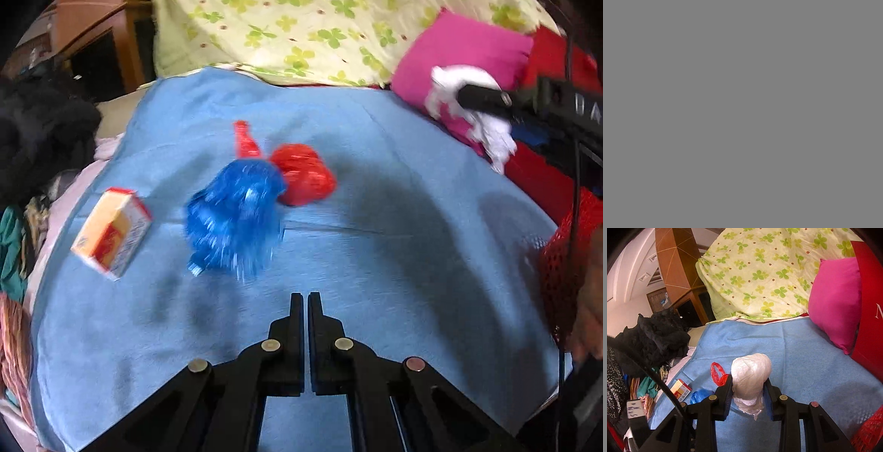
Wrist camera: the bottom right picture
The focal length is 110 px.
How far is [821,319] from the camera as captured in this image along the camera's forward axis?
13.06 inches

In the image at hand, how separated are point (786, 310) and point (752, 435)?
2.362 ft

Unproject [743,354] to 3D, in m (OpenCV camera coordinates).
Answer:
(-0.014, 0.021, 0.424)

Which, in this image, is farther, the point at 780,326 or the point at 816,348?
the point at 780,326

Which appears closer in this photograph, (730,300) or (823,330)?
(823,330)

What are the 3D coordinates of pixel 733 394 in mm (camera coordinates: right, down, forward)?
(-14, 47, 104)

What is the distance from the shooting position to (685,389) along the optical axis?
1.037ft

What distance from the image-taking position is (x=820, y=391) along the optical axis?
0.187 m

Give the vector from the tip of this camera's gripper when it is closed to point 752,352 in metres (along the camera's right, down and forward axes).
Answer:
(0.022, -0.026, 0.288)

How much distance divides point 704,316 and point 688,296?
0.277 metres

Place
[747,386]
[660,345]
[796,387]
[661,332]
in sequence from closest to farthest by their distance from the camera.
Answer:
1. [747,386]
2. [796,387]
3. [660,345]
4. [661,332]

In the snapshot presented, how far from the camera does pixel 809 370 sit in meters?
0.249

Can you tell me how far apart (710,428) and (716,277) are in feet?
3.528

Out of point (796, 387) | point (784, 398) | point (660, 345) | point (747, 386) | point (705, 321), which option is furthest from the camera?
point (705, 321)

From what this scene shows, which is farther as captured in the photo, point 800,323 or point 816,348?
point 800,323

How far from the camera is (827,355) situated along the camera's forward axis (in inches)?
10.27

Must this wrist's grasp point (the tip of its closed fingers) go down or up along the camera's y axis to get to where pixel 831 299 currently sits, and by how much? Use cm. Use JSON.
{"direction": "up", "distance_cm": 20.3}

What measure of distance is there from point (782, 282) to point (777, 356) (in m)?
0.663

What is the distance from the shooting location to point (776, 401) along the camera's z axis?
0.073 metres

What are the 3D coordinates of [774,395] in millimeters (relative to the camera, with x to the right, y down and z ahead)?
(23, 38, 80)

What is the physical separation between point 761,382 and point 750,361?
0.025 meters

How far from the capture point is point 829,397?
0.165 meters

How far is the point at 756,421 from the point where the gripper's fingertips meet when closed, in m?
0.136

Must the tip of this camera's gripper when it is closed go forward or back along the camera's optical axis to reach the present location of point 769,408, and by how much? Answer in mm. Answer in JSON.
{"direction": "back", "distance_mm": 55}

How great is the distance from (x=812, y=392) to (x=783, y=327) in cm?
37.4

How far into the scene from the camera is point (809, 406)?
0.205 feet

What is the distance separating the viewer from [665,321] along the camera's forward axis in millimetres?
743
